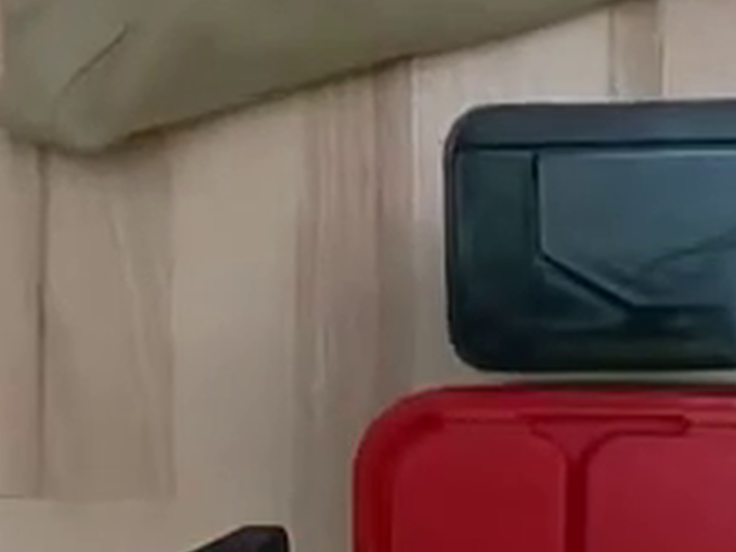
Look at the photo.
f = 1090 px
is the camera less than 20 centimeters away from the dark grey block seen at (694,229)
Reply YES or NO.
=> YES
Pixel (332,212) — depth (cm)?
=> 21 centimeters
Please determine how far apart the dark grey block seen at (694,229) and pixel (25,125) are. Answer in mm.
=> 139 millimeters
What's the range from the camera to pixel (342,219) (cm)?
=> 21 centimeters
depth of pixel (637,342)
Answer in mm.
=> 120 millimeters
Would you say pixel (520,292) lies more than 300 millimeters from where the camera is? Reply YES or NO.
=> NO
